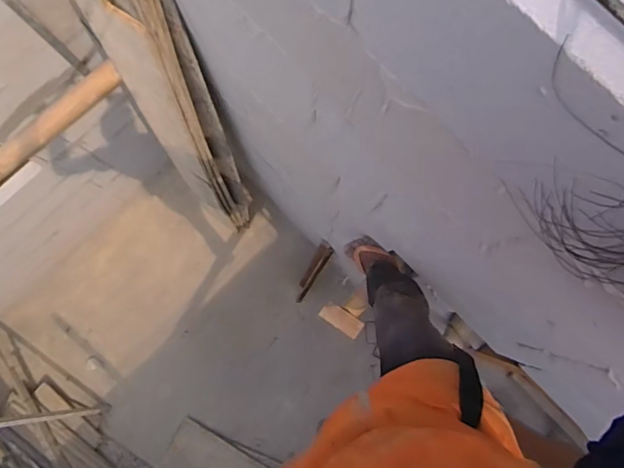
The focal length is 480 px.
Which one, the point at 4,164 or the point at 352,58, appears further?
the point at 4,164

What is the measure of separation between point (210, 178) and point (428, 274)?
130.5 cm

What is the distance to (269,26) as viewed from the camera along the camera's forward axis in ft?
2.368

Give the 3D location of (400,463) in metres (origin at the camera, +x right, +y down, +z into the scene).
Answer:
(0.057, 0.147, 0.310)

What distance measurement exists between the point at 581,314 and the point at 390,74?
39.9 cm

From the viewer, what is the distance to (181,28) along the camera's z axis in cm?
116.8

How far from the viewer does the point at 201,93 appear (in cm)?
149.9

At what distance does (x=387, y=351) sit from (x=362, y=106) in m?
0.445

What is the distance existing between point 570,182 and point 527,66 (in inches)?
4.25

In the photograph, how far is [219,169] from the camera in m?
2.296

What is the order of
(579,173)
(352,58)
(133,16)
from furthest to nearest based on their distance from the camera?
1. (133,16)
2. (352,58)
3. (579,173)

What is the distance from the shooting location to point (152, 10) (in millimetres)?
1057

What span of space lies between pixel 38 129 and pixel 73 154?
3.658 feet

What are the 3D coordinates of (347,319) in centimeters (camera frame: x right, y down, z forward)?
(10.6, 26.2, 146.9)

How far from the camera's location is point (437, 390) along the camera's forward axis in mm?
664

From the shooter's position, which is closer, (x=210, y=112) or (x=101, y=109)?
(x=210, y=112)

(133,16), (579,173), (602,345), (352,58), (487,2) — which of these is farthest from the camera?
(133,16)

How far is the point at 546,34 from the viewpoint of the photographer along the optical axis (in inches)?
12.35

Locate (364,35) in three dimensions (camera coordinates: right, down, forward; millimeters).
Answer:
(54, -207, 502)

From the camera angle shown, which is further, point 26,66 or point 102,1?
point 26,66

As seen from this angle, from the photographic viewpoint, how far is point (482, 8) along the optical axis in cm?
34.1

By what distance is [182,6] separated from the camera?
107.7 cm

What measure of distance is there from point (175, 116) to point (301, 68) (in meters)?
0.950
